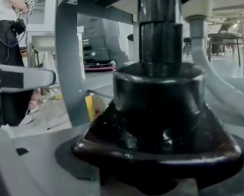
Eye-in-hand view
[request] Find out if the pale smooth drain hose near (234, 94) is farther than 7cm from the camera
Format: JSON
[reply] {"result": true}
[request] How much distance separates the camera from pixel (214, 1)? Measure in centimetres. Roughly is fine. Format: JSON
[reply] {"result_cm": 12}
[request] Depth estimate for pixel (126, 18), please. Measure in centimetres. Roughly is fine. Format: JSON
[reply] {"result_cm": 41}
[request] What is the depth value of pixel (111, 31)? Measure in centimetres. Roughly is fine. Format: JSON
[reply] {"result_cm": 139}
